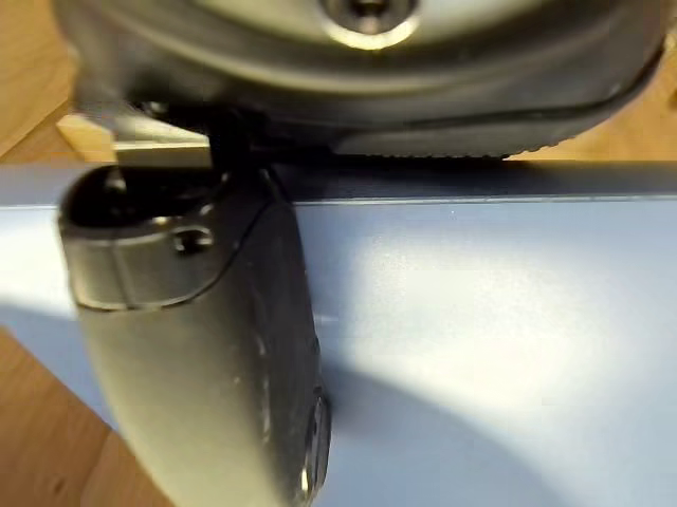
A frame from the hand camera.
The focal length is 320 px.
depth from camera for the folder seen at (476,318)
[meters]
About 0.081 m

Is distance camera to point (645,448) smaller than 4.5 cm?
No

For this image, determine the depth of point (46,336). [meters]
About 0.102 m

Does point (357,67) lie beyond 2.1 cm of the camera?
Yes

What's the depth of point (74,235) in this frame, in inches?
About 1.7 in

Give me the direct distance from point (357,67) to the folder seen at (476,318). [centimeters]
About 6.4 cm

